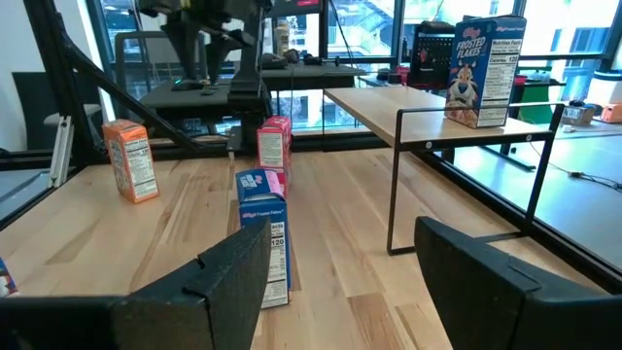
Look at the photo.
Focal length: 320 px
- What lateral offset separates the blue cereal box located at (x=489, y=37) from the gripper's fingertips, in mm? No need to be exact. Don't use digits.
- right one hundred seventy-eight millimetres
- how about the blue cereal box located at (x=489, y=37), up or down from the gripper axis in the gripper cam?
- up
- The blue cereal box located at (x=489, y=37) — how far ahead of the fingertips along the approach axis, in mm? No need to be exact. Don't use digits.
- two hundred eighty-one millimetres
